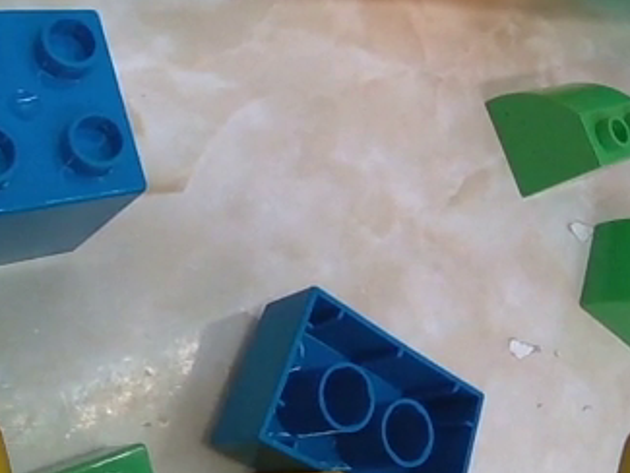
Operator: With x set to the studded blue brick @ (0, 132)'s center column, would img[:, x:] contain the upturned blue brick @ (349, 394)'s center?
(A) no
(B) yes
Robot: B
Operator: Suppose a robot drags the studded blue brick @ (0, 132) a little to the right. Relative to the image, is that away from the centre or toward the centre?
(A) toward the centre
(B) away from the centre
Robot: A
